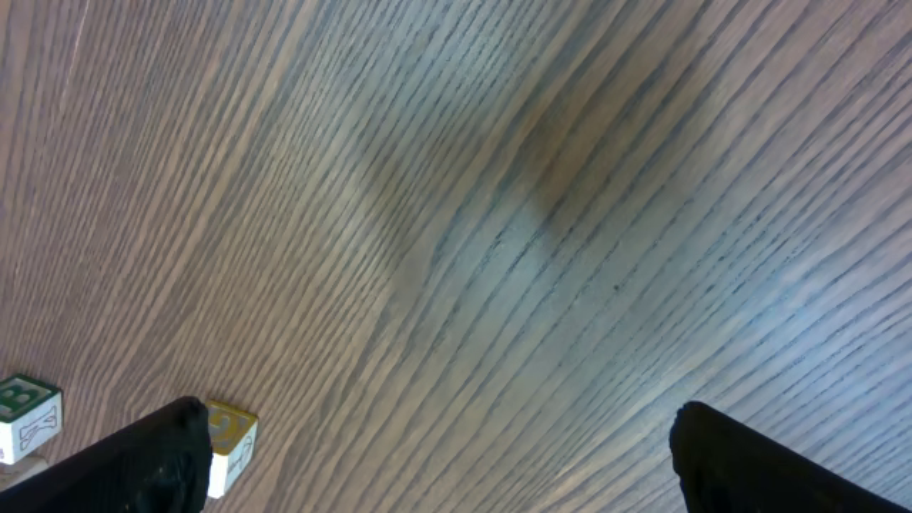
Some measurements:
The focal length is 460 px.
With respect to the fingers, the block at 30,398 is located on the left.
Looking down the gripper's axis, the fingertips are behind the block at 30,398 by 0.13 meters.
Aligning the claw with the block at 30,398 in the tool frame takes 0.24 meters to the left and 0.11 meters down.
